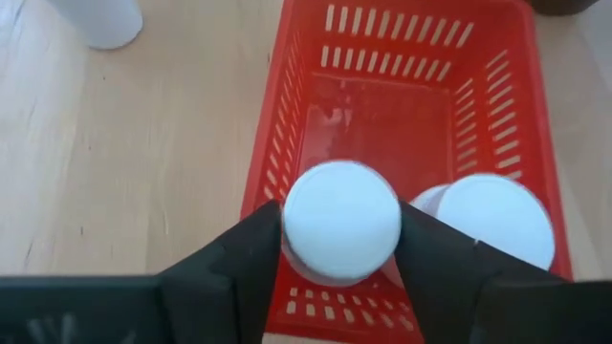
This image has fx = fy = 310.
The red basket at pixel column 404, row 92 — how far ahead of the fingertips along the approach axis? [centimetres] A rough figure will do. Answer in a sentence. The red basket lies ahead of the gripper tips, along the gripper axis, by 10 cm.
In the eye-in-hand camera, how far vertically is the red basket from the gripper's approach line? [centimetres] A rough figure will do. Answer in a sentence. In the gripper's frame, the red basket sits relative to its pointing line, up or down, at 3 cm up.
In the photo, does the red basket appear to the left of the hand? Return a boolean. false
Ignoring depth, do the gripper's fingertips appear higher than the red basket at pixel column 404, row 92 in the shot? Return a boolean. False.
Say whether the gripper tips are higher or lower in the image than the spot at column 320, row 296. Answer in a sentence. The gripper tips are higher in the image.
